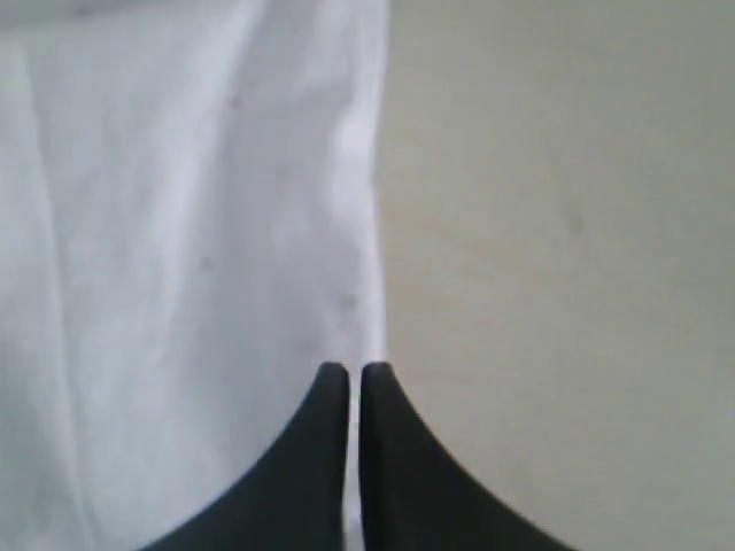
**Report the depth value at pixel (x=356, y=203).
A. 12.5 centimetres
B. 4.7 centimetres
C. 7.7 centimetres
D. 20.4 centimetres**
D

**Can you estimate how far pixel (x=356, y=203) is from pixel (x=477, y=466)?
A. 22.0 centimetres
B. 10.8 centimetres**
B

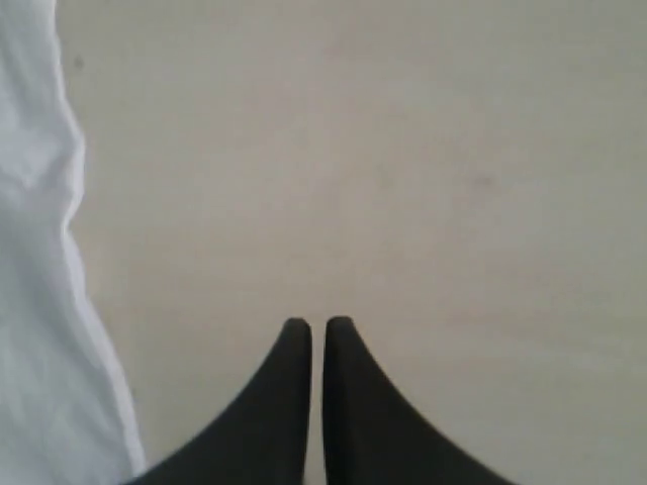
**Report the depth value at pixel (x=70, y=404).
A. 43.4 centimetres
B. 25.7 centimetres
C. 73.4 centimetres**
B

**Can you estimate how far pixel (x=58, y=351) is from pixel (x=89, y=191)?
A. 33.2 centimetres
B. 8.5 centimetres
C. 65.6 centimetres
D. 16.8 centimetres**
B

